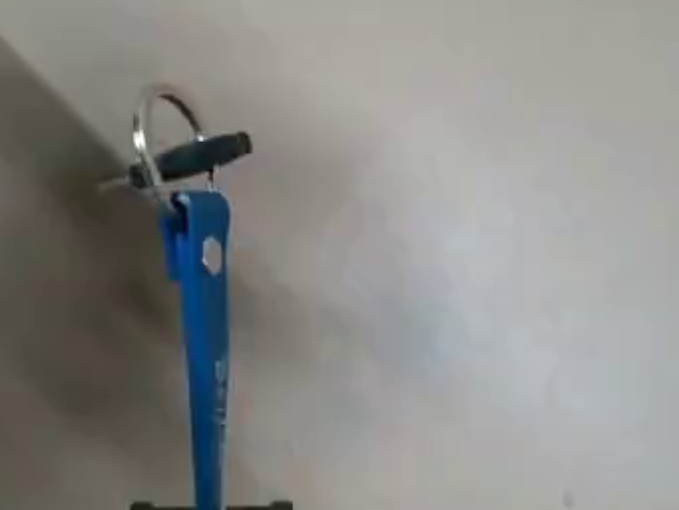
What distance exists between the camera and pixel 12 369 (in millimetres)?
299

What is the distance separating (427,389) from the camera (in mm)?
304

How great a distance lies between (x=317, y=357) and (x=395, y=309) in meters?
0.035

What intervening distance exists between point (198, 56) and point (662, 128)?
0.173 m

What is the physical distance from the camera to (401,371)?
30.3 cm

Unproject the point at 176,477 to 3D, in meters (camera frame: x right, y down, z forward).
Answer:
(-0.067, 0.091, 0.304)

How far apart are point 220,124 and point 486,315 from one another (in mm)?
126

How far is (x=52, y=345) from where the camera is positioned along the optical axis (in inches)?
11.75

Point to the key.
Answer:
(198, 339)

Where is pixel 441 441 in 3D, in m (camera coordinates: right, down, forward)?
(0.040, 0.074, 0.306)

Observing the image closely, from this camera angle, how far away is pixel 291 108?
294 mm

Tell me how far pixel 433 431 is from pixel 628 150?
0.128 meters

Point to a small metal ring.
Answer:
(164, 142)

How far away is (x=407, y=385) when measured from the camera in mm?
304

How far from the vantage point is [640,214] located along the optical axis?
30.1 centimetres

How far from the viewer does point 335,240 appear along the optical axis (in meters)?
0.299
